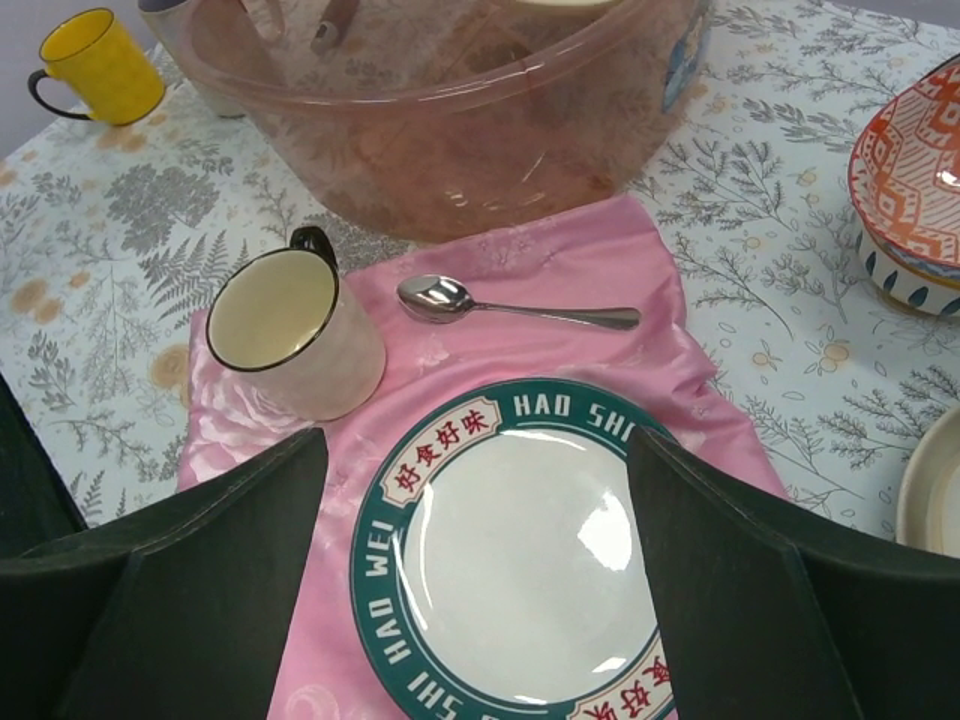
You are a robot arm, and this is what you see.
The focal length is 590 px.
**To reach the lettered plate seen at [504, 606], which way would the cream divided plate seen at [927, 506] need to slide across the image, right or left?**
left

**Imagine someone sliding the metal spoon seen at [435, 299] over to the cream divided plate seen at [927, 506]. Right or left, in the image?**
right

**Looking at the cream divided plate seen at [927, 506], would the metal spoon seen at [435, 299] have to come closer to the camera or go farther from it to end up there?**
closer

**Should the cream divided plate seen at [927, 506] go down or up in the frame in order to reach the metal spoon seen at [435, 299]?**
up

**On the screen, to get to the lettered plate seen at [504, 606], which vertical direction does the metal spoon seen at [435, 299] need to take?**
down

